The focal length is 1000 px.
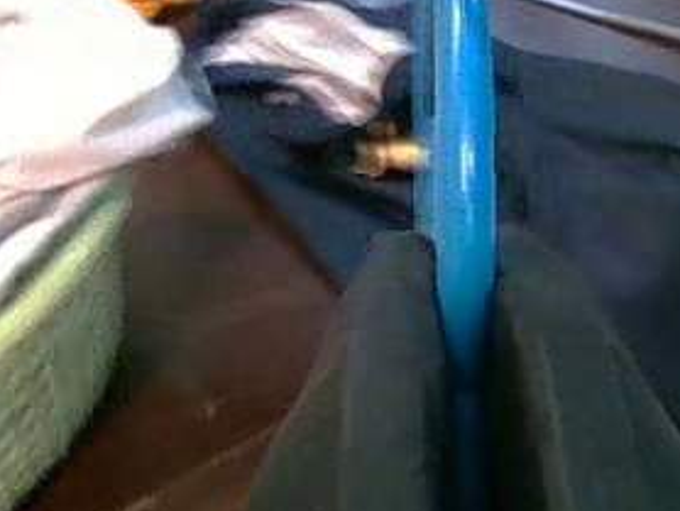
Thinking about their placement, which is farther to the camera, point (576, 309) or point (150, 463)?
point (150, 463)

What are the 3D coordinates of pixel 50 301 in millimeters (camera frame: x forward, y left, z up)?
(334, 94, -14)

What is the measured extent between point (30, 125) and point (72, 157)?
17 mm

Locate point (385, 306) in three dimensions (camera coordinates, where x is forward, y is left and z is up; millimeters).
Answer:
(84, -4, -4)

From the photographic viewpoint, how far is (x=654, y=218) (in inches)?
15.94

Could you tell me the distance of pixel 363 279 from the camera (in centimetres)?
9.2

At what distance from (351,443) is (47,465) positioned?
343mm

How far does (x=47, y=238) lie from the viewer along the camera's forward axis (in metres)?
0.339

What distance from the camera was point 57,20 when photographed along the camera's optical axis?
38.8cm

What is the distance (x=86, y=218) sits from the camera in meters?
0.362

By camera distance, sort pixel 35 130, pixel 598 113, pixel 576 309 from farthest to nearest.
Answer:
1. pixel 598 113
2. pixel 35 130
3. pixel 576 309

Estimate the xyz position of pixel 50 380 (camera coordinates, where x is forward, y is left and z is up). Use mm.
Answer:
(366, 102, -43)

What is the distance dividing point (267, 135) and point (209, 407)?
0.192 metres

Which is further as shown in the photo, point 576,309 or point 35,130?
point 35,130

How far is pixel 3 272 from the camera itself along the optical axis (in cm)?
32.6

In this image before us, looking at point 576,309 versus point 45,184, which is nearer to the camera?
point 576,309

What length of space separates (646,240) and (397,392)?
34.9cm

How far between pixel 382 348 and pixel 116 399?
375 millimetres

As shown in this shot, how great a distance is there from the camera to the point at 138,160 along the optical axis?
1.223ft

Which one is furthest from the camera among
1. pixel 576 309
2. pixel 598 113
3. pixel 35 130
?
pixel 598 113

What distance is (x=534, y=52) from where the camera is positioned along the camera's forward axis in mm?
530

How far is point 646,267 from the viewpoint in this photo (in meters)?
0.397

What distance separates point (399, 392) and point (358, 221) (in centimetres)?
39.3
